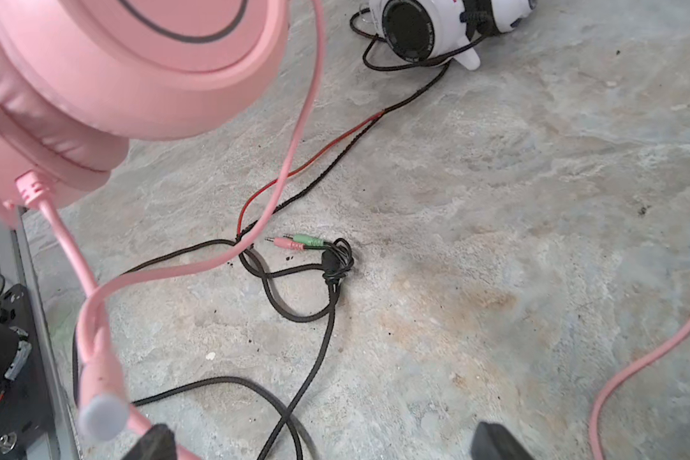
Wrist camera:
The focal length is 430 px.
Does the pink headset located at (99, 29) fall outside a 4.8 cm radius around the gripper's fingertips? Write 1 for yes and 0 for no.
1
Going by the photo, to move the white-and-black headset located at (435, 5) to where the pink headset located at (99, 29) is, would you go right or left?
left
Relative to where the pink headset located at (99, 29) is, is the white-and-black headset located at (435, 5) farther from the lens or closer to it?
farther
